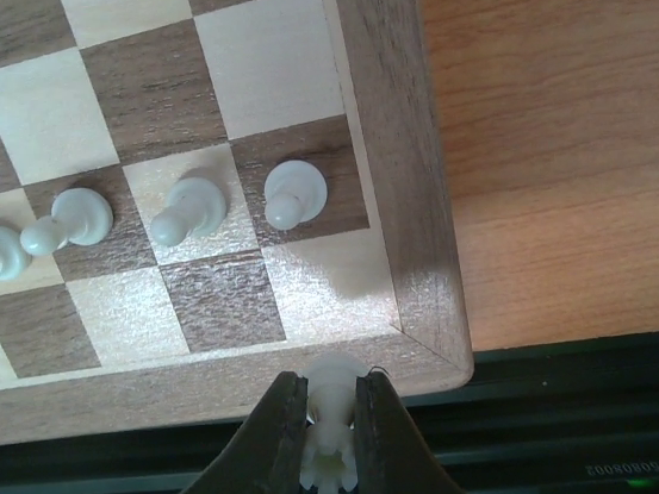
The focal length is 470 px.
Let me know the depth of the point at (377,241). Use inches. About 4.9 in from the camera.
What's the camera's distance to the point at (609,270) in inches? 5.8 in from the camera.
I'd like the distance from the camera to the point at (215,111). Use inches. The point at (215,111) sits about 4.6 in away.
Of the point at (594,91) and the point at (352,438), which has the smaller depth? The point at (352,438) is closer.
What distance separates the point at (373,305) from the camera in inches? Its depth is about 5.2 in.
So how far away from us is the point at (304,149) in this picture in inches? Roughly 4.6 in from the viewpoint.
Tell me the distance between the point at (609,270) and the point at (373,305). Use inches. Around 3.1 in, point to point.
